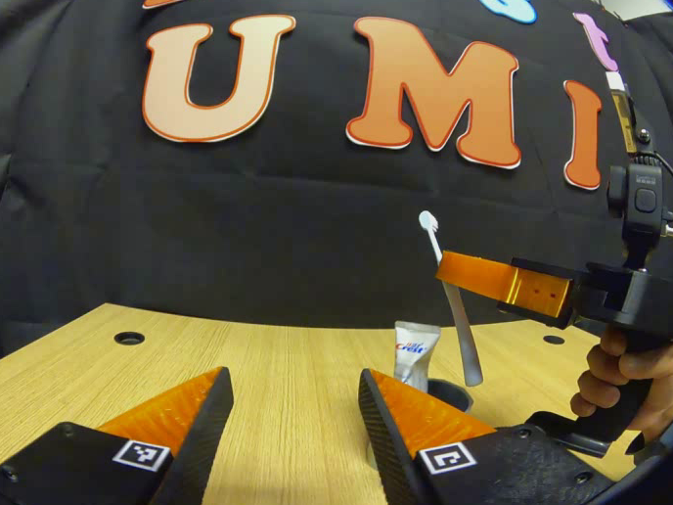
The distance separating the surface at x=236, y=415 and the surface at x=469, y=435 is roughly 13.9 inches.
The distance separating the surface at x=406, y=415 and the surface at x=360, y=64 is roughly 25.0 inches.
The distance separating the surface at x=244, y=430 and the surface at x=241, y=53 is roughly 28.5 inches.
